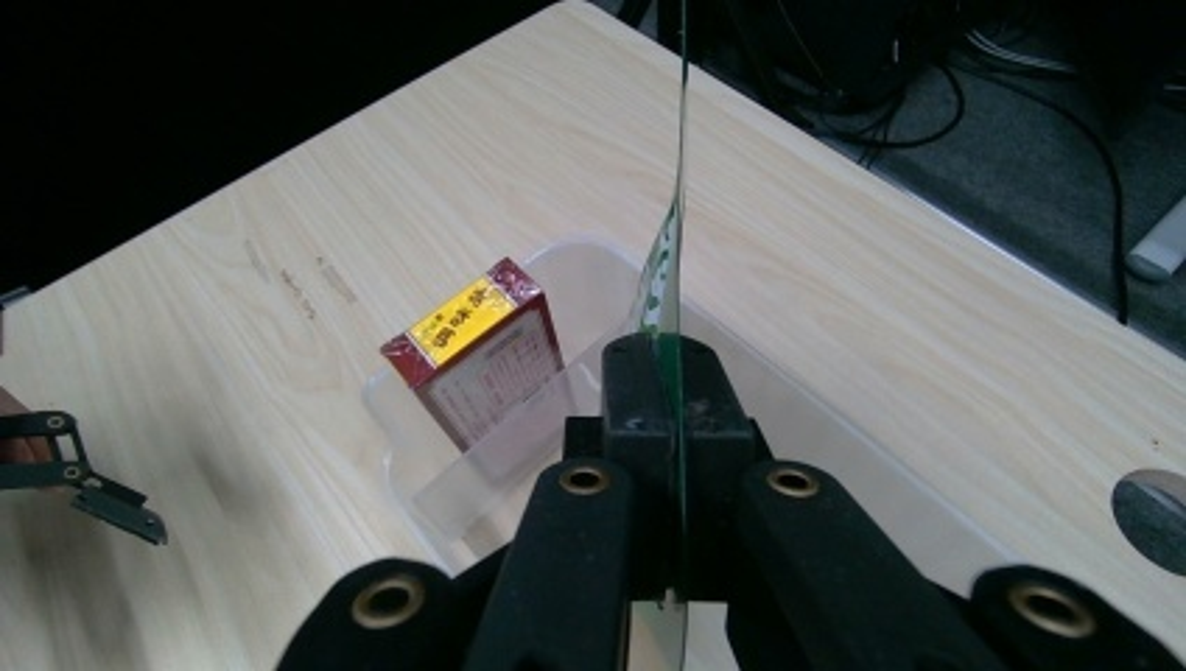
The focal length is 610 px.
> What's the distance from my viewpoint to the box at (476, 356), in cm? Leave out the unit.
22.2
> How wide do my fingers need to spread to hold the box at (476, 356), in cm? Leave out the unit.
5.8
